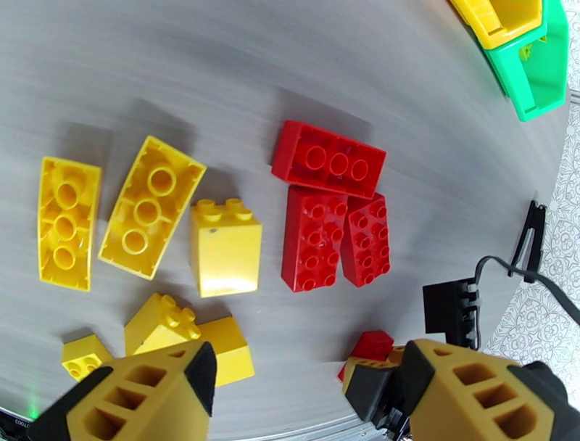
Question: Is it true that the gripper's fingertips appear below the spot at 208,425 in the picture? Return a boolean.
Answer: False.

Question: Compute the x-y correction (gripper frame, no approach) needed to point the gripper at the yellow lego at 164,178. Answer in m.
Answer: Move the gripper 0.065 m left and 0.040 m up.

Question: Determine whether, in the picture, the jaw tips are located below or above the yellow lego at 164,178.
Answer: The jaw tips appear below the yellow lego at 164,178 in the picture.

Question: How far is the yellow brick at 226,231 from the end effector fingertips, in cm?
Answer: Around 7.3 cm, I'd say.

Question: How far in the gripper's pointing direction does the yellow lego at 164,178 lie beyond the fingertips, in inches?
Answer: The yellow lego at 164,178 is 2.6 in ahead.

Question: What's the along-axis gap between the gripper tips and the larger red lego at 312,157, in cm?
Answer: About 10.5 cm along the axis.

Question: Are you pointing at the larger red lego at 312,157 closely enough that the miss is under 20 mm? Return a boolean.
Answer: false

